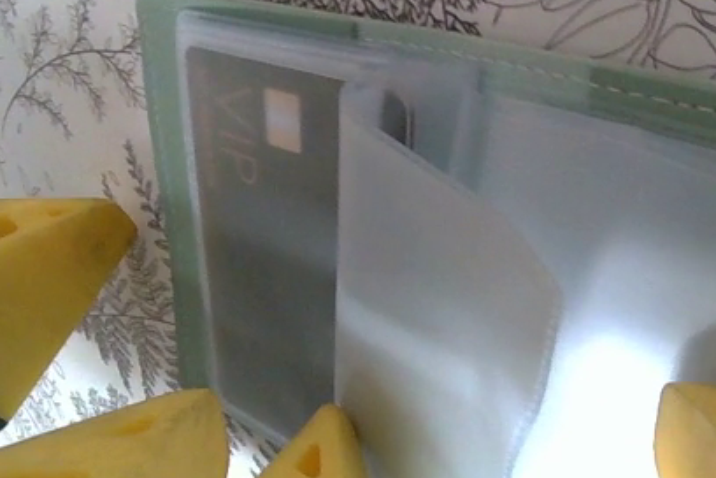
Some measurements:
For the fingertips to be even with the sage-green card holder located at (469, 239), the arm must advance 1.4 centimetres.
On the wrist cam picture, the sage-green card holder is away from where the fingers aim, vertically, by 1.9 centimetres up.
